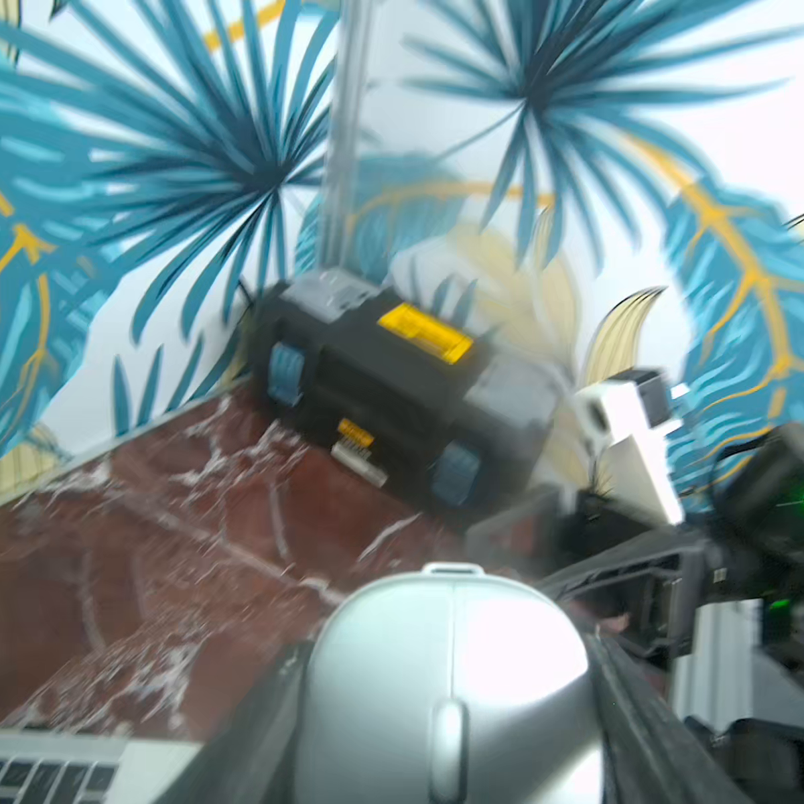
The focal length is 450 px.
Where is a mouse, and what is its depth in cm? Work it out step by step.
Pixel: (448, 710)
Edge pixels: (303, 683), (591, 683)
Span in the image = 591 - 303 = 288 px
Real span ≈ 5.4 cm
Depth = focal length * real span / span in the image = 450 * 5.4 / 288 = 8.4 cm
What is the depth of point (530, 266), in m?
0.625
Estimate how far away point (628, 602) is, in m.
0.235
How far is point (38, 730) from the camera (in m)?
0.355
